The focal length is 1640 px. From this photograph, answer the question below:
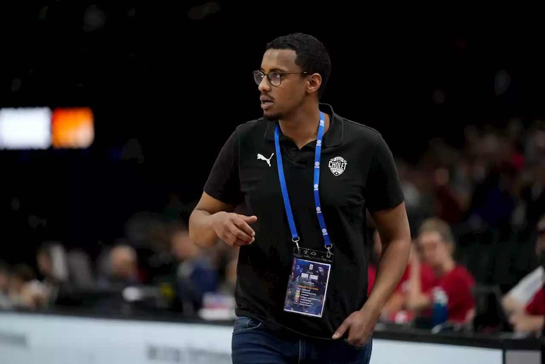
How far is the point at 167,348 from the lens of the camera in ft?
37.4

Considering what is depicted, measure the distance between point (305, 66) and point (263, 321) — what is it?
89cm

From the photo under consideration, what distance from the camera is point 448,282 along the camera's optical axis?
37.4 feet

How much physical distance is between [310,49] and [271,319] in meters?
0.95

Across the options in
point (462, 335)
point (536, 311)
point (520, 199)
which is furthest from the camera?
point (520, 199)

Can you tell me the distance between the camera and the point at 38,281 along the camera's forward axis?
61.7 ft

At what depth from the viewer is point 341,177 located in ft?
18.5

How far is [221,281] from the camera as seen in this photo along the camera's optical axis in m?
17.3

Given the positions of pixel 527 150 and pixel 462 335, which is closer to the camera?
pixel 462 335

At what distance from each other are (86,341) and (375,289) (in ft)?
22.9

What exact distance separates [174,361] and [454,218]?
723 centimetres

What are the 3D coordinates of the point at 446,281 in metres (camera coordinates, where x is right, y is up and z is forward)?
(1.22, -0.69, 11.46)

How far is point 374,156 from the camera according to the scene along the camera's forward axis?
5742mm

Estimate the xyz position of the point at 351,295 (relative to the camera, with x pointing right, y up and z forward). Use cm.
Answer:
(27, -39, 564)

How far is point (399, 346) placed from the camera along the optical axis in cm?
948

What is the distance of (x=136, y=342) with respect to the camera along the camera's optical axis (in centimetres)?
1177

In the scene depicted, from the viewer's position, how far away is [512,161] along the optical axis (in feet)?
59.1

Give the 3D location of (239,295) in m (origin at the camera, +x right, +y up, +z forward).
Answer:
(-0.12, -0.40, 5.84)

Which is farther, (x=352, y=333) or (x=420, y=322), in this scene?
(x=420, y=322)

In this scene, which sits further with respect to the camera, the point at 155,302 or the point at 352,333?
the point at 155,302

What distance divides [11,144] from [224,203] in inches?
734

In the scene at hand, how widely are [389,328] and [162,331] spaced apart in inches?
81.8

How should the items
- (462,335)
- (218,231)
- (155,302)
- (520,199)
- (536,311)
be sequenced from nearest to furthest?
(218,231)
(462,335)
(536,311)
(155,302)
(520,199)
